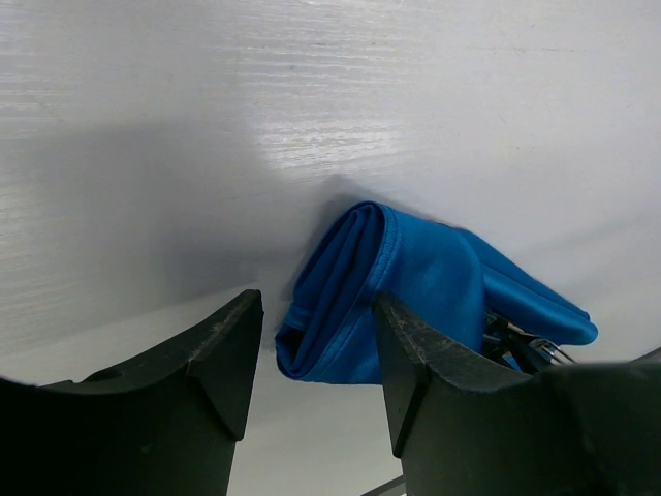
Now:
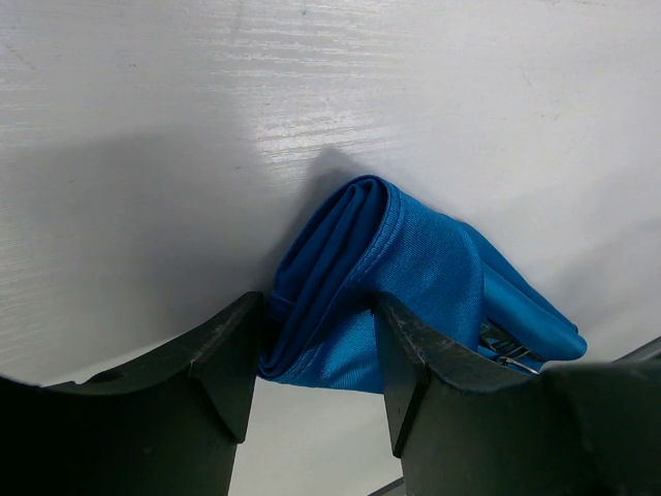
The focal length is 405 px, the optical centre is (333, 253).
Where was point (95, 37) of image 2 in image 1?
[113, 95]
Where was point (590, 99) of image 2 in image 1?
[563, 132]
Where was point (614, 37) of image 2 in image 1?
[583, 78]
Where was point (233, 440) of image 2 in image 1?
on the gripper
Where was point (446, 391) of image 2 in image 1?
on the gripper
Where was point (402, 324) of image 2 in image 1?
on the gripper
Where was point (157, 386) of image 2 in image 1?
on the gripper
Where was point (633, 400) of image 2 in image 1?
on the gripper
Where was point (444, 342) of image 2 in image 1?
on the gripper
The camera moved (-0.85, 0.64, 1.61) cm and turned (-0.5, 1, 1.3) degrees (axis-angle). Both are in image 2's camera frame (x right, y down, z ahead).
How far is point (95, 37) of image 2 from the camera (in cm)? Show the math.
In image 1: (113, 95)
Lens distortion: small
With the camera's turn undone = (113, 95) rotated by (0.5, -1, -1.3) degrees = (99, 95)
Parallax in y = 95 - 37 = 58 px
Pixels from centre = 95 - 253 = -158 px
Depth = (focal length * move down - pixels from centre * move ahead) / parallax = (405 * 0.64 - (-158) * 1.61) / 58 = (259.2 - (-254.38)) / 58 = 513.58 / 58 = 8.9 cm
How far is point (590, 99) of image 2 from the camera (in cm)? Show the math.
In image 1: (563, 132)
Lens distortion: small
With the camera's turn undone = (563, 132) rotated by (0.5, -1, -1.3) degrees = (552, 124)
Parallax in x = 552 - 590 = -38 px
Pixels from centre = 552 - 333 = 219 px
Depth = (focal length * move right - pixels from centre * move ahead) / parallax = (405 * (-0.85) - 219 * 1.61) / (-38) = (-344.25 - 352.59) / (-38) = -696.84 / (-38) = 18.3 cm
